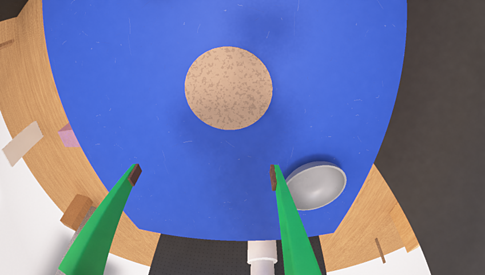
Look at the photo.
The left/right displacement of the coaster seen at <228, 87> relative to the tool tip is 0.013 m to the right.
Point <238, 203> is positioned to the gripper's right.
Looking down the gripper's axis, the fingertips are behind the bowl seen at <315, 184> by 0.092 m.
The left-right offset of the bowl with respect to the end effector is 0.146 m to the right.
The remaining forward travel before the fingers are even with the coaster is 0.101 m.
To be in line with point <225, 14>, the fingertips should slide 0.011 m to the right.
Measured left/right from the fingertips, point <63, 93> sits 0.279 m to the left.
